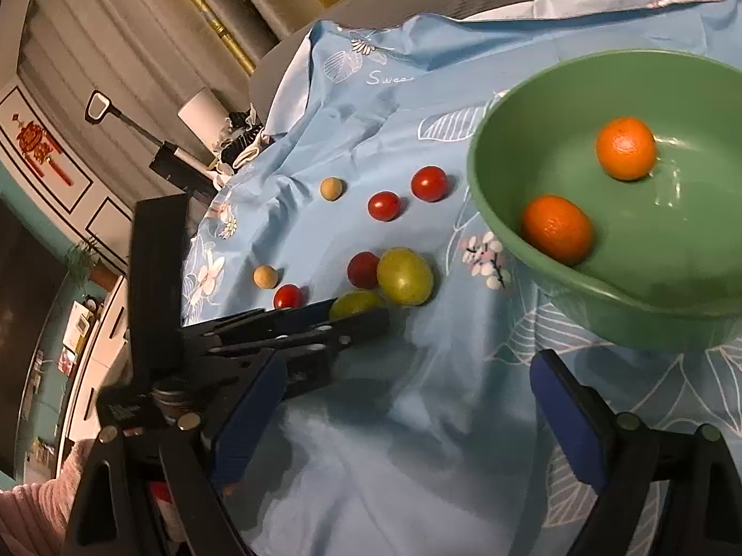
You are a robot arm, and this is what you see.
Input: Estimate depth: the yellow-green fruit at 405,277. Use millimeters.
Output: 204 mm
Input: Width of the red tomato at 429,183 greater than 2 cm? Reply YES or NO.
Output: YES
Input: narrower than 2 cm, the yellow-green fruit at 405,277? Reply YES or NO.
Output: NO
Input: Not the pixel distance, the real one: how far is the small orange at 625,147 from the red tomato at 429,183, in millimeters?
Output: 157 mm
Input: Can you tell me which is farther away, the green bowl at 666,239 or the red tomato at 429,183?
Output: The red tomato
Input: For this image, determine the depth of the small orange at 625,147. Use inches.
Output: 6.7 in
